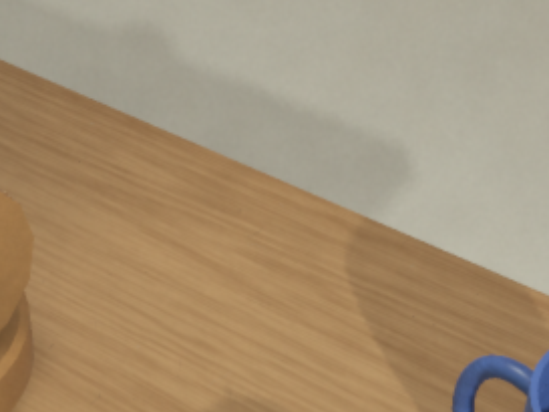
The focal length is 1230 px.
the spot at [539, 378] distance from lens (inches)	20
the spot at [17, 15] camera range (inches)	87
the spot at [45, 366] / the spot at [17, 15] distance (inches)	65
the spot at [539, 378]–the spot at [181, 195] distance (inches)	12
camera depth of the spot at [535, 404] (inches)	19
